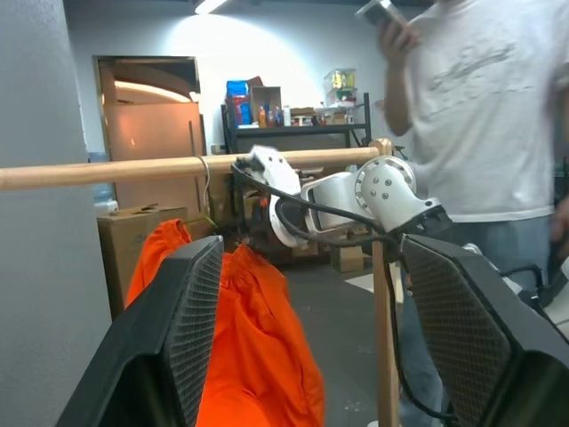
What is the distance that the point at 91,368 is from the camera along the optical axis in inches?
2.36

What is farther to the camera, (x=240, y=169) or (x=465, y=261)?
(x=240, y=169)

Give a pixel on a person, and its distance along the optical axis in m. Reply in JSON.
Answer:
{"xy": [484, 115], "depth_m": 0.848}

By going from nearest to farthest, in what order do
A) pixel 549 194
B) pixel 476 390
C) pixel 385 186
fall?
pixel 476 390 < pixel 385 186 < pixel 549 194

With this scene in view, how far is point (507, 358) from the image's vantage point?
6.2cm

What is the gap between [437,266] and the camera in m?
0.085

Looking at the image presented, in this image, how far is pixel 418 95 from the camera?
3.027 ft

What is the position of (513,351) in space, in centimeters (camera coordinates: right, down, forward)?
(3.9, 2.4, 6.1)

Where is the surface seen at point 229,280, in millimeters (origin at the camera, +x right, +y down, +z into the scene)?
(-64, 75, 402)

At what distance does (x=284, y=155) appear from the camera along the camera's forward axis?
0.442 meters

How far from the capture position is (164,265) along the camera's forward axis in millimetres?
82

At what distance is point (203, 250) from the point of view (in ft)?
0.298

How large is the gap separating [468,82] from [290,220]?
73.7cm

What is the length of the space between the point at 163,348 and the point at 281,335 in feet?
1.119

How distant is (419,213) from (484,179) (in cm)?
67.0

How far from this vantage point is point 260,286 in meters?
0.389

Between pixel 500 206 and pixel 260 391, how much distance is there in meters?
0.747
